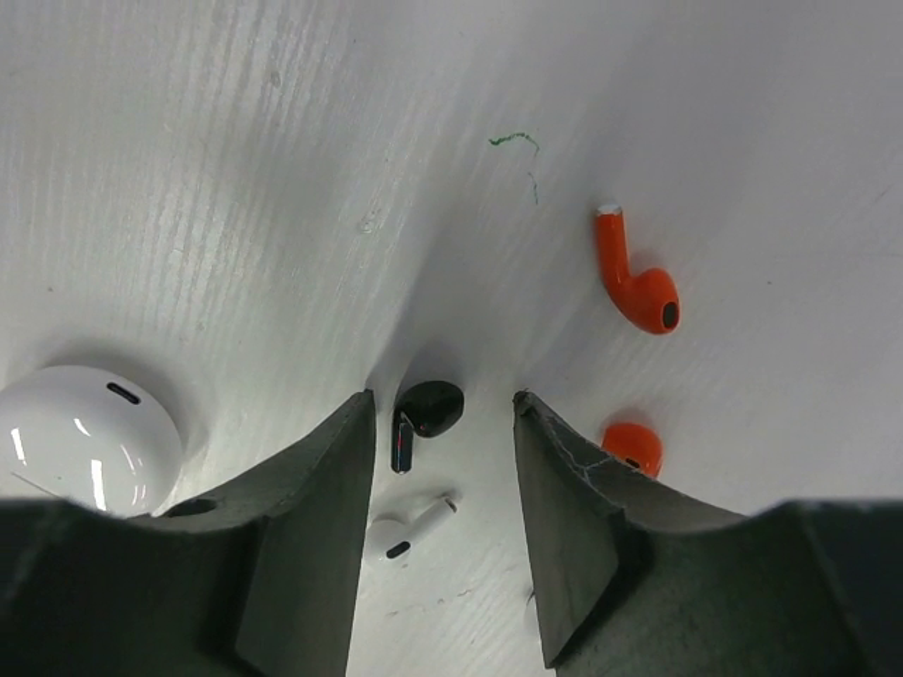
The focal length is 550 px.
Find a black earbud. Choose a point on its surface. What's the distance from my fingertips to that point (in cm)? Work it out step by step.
Where the fingertips would meet: pixel (444, 402), depth ≈ 14.9 cm
Black earbud: pixel (426, 412), depth ≈ 14.3 cm
Forward = object depth - fingertip depth = 14.3 - 14.9 = -0.6 cm
Right of the fingertips ≈ -0.5 cm
Down from the fingertips ≈ 0.2 cm
Total distance = sqrt(forward^2 + right^2 + down^2) = sqrt((-0.6)^2 + (-0.5)^2 + 0.2^2) = 0.8 cm
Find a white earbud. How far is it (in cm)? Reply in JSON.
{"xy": [409, 529], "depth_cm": 16.2}
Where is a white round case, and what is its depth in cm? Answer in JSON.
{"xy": [86, 436], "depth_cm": 13.6}
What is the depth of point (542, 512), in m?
0.100
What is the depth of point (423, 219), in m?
0.129
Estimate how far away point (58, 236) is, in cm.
13.0
